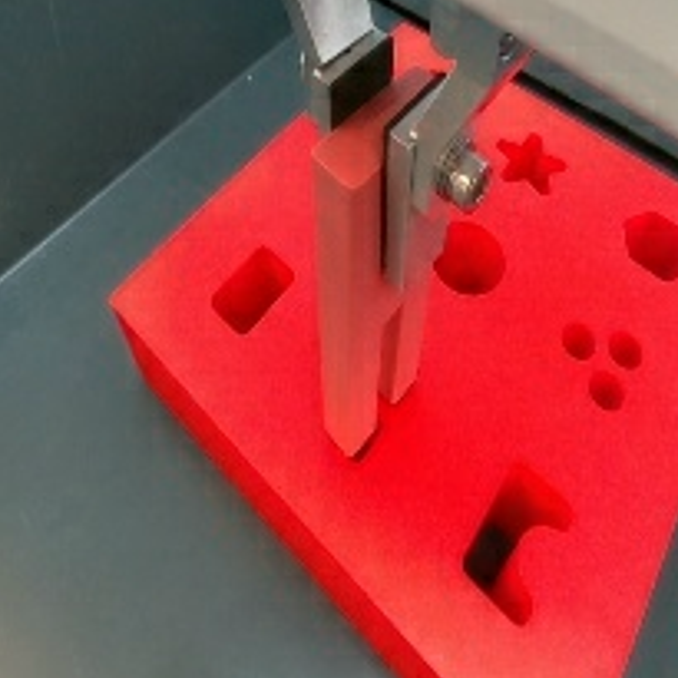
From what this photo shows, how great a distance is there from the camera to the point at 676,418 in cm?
20.5

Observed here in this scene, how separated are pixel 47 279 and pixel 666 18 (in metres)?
0.326

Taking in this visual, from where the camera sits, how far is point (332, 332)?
0.519 feet

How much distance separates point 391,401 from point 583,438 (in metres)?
0.077

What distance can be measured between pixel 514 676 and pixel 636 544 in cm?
6.0

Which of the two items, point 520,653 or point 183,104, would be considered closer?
point 520,653

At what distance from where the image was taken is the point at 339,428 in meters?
0.187

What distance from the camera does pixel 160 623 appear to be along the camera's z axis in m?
0.223

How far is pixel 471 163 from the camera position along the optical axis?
11.2 cm

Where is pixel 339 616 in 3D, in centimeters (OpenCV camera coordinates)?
(0.0, 9.0, 22.2)

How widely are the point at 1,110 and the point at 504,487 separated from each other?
0.980 feet

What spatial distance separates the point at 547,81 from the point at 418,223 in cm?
29.9

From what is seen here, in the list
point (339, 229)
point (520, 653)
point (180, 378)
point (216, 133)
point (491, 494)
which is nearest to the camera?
point (339, 229)

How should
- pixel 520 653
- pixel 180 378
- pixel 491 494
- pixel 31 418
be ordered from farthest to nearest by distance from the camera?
1. pixel 31 418
2. pixel 180 378
3. pixel 491 494
4. pixel 520 653

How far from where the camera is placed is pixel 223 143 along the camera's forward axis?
361mm

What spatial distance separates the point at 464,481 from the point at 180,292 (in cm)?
13.9

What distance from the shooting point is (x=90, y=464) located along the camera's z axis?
25.6 centimetres

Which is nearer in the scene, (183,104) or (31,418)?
(31,418)

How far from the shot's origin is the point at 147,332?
228mm

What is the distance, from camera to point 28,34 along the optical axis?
28.6cm

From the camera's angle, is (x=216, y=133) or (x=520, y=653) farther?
(x=216, y=133)

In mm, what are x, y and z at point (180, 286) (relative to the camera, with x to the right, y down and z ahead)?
(-73, -18, 239)

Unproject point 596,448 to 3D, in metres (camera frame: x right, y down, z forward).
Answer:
(0.102, 0.032, 0.200)
